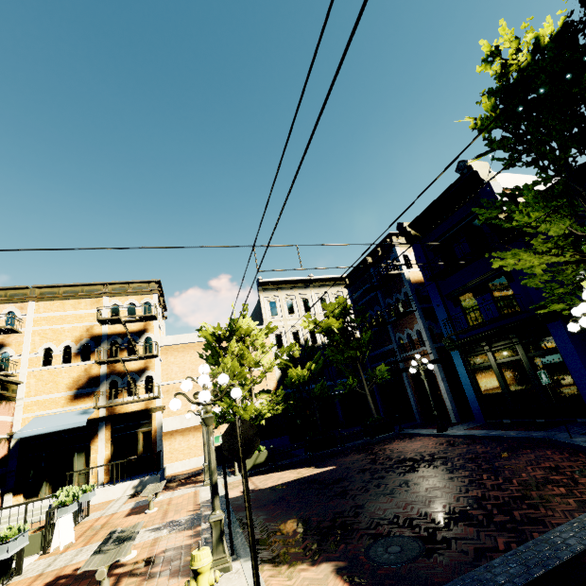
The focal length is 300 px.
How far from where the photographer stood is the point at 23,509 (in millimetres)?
13681

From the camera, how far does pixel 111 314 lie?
2024cm

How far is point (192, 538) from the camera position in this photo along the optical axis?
7436 millimetres

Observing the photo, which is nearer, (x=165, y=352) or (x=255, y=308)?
(x=165, y=352)

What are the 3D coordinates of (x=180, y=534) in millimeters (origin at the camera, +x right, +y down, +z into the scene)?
(-2881, 6228, 7856)

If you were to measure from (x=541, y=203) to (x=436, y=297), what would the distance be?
1035 cm

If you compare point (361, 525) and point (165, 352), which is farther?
point (165, 352)

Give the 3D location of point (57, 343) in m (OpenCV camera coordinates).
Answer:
(-14.36, 3.10, 18.60)

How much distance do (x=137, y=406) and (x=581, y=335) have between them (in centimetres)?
2213

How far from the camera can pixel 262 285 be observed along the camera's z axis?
2764cm

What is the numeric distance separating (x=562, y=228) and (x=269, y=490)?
11.8 meters

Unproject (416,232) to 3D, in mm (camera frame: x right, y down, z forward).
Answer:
(7338, -3551, 17878)

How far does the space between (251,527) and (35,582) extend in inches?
261

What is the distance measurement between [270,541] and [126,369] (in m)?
14.8

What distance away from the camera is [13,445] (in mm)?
16160

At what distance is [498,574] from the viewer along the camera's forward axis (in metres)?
4.06

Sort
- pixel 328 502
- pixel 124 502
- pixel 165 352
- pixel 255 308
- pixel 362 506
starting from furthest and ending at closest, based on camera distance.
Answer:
pixel 255 308 → pixel 165 352 → pixel 124 502 → pixel 328 502 → pixel 362 506

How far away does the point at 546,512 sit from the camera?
17.7 ft

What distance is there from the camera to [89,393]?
18.1m

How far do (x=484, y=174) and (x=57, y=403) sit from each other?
25.3m

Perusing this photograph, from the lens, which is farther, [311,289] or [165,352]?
[311,289]

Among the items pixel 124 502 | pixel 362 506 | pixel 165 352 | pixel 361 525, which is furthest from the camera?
pixel 165 352

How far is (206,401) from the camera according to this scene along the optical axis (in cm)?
584
